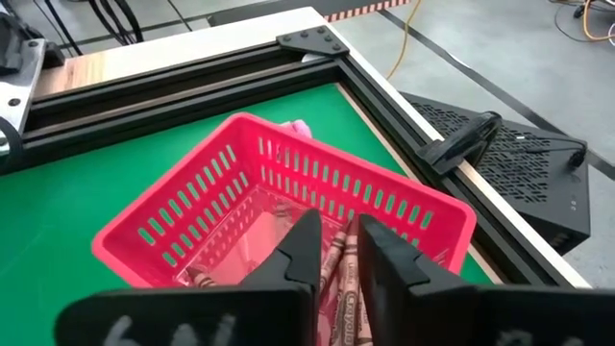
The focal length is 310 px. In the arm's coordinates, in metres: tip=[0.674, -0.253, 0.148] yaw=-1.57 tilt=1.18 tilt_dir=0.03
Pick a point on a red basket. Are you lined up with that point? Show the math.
Red basket: pixel (289, 206)
Where the gripper would land if lowered vertically: (341, 312)
Offset right in the image ≈ -0.031 m
Offset up in the image ≈ 0.079 m
Image right, in the arm's axes = (cos(yaw), sin(yaw)) = (cos(-1.57), sin(-1.57)) = (0.001, -1.000)
Image up, in the arm's axes = (-sin(yaw), cos(yaw)) = (1.000, 0.001)
Move = offset right * image right + offset up * image up = -0.031 * (0.001, -1.000) + 0.079 * (1.000, 0.001) = (0.079, 0.031) m
Target = tip + move = (0.674, -0.253) + (0.079, 0.031) = (0.753, -0.222) m
Length of the move = sqrt(0.079^2 + 0.031^2) = 0.085 m
Lined up (within 0.02 m)? 0.085 >= 0.02, so no
